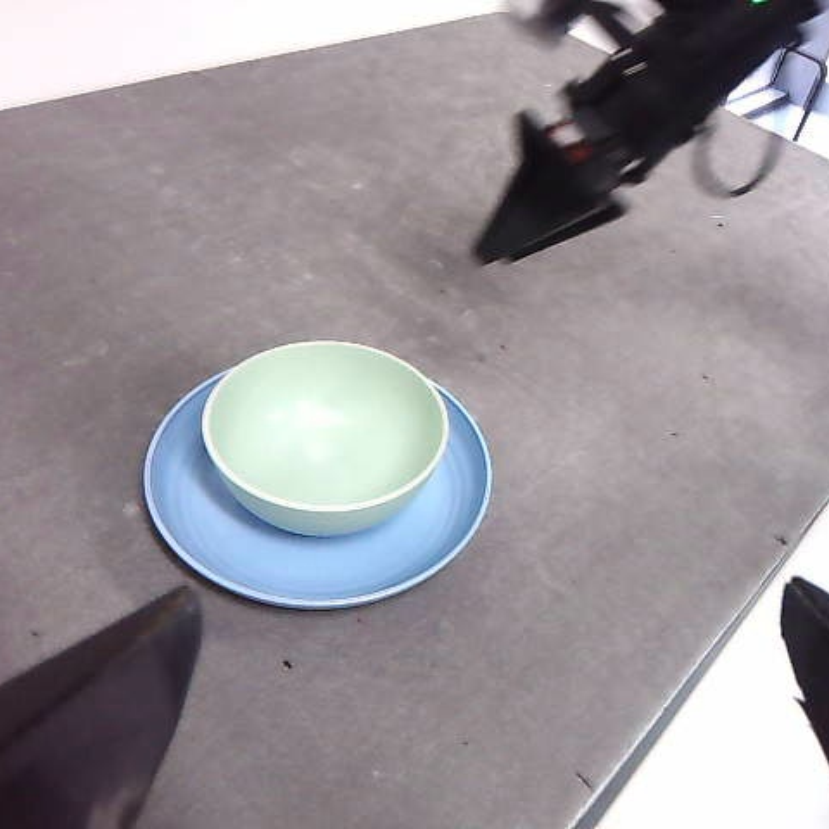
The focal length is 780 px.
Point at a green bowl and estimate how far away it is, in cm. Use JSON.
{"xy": [322, 432], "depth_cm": 51.2}
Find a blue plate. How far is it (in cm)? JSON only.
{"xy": [261, 562], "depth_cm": 44.2}
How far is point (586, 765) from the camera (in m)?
0.393
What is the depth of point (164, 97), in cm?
81.8
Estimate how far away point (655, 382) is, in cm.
62.1
